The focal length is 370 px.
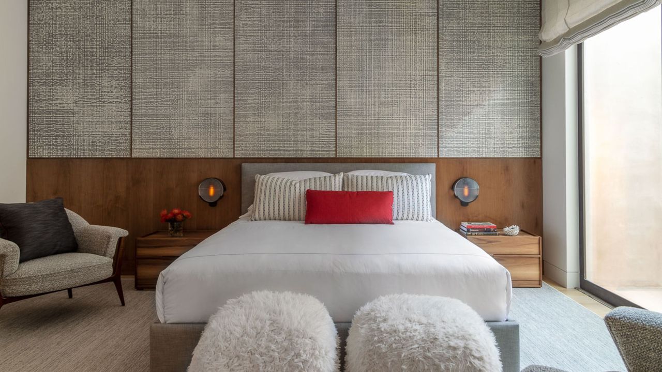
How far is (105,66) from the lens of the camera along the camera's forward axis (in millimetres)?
3543

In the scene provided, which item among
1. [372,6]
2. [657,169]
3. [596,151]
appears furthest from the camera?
[372,6]

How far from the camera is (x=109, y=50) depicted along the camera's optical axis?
11.6 ft

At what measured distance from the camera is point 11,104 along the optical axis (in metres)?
3.36

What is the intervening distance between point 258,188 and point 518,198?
2.50m

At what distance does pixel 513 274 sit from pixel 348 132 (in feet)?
6.33

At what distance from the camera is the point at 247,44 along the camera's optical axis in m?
3.55

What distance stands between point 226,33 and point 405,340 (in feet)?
10.6

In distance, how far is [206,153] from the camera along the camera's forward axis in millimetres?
3578

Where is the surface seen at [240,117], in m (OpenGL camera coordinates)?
(-0.88, 0.67, -3.56)

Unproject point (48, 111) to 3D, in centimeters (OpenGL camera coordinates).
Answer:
(-270, 72, -354)

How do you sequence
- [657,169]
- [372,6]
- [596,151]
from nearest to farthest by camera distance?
[657,169] → [596,151] → [372,6]

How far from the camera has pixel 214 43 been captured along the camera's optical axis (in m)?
3.54

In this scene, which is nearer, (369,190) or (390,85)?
(369,190)

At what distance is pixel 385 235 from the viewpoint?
2281 millimetres

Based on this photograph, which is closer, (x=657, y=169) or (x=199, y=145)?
(x=657, y=169)

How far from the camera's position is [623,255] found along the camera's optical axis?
2.72 meters

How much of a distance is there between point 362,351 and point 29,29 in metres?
4.24

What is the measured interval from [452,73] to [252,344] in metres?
3.13

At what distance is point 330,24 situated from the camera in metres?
3.55

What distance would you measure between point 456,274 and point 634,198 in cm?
182

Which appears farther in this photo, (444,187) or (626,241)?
(444,187)

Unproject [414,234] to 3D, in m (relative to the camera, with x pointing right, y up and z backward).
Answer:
(0.52, -0.31, -2.32)
